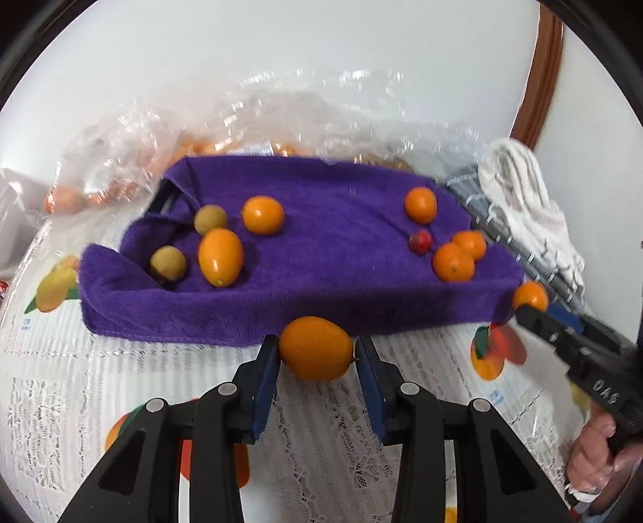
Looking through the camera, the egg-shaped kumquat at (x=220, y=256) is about fifteen centimetres away.
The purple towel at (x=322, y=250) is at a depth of twenty centimetres.
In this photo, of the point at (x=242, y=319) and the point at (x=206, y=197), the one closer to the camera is the point at (x=242, y=319).
